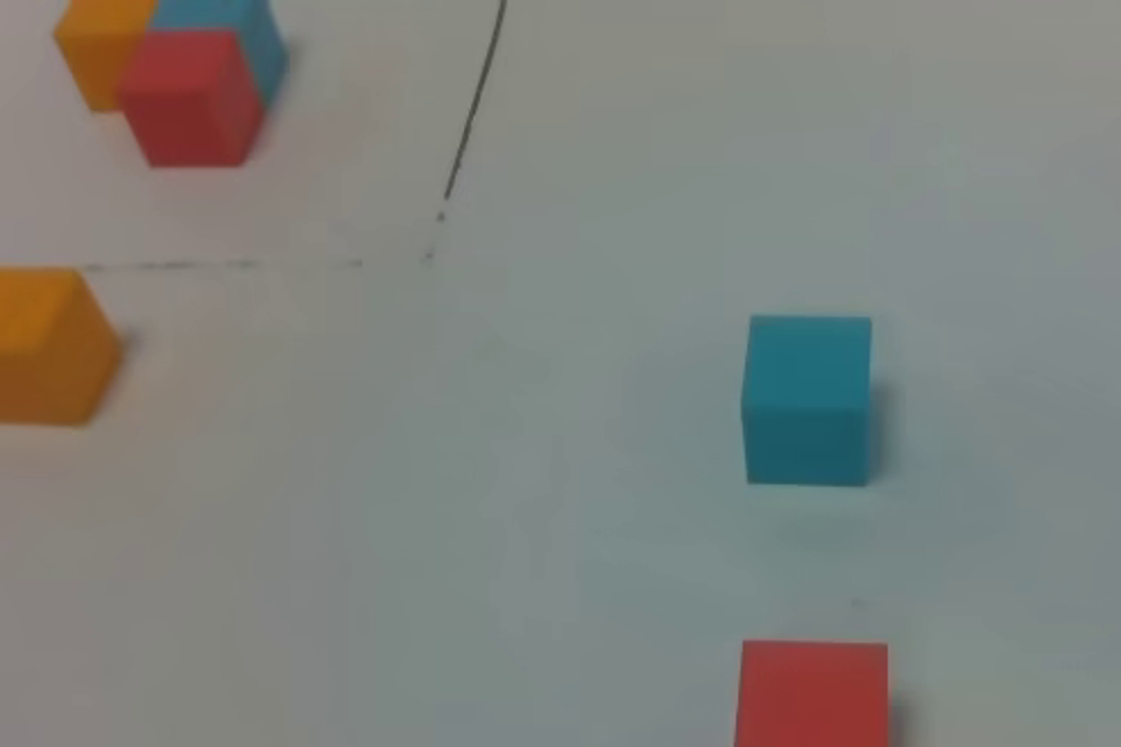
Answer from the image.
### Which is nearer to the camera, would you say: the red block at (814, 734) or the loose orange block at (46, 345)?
The red block

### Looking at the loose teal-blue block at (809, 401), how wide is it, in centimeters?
4.1 centimeters

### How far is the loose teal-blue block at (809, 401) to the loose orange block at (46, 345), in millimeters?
264 millimeters

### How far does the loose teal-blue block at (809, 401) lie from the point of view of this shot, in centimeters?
42.9 centimeters

